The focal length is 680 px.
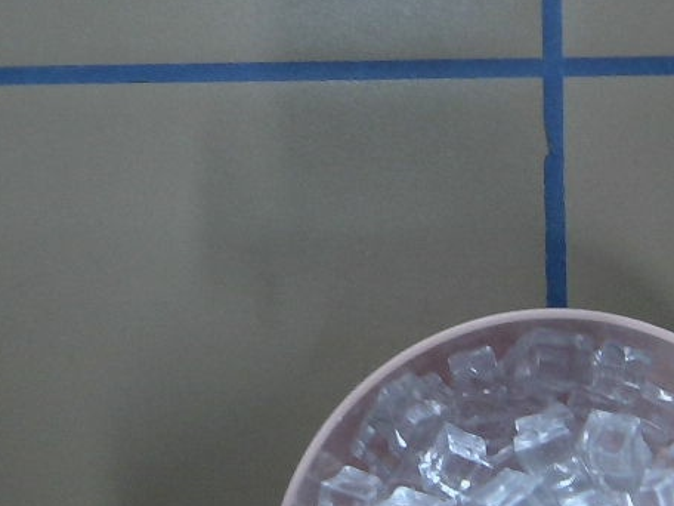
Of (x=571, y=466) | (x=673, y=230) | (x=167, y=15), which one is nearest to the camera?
(x=571, y=466)

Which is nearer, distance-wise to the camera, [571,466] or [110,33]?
[571,466]

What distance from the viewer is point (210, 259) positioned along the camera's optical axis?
1.142 ft

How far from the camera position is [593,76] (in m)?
0.34

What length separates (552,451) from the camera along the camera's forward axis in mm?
268

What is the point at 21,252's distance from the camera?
13.94 inches

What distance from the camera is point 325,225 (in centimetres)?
34.6

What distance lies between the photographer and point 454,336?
241mm

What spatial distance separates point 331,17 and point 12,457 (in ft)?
0.91

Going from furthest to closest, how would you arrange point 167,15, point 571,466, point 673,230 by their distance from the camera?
point 167,15, point 673,230, point 571,466

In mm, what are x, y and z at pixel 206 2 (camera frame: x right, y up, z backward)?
(-68, 131, -358)

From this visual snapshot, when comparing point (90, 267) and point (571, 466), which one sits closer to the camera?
point (571, 466)

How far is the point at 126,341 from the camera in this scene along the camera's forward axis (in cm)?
34.7

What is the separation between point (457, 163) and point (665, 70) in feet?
0.38

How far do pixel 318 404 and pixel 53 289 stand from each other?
0.484 feet

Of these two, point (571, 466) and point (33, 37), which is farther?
point (33, 37)

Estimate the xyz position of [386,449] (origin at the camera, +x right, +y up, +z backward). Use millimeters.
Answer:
(20, -80, -279)

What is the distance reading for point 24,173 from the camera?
1.172 ft

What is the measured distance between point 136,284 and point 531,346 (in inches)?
7.73

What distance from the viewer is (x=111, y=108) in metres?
0.36

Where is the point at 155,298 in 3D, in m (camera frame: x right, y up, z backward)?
(-0.092, -0.023, -0.348)

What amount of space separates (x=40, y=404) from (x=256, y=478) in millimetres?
116

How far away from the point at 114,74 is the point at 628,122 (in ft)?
0.87
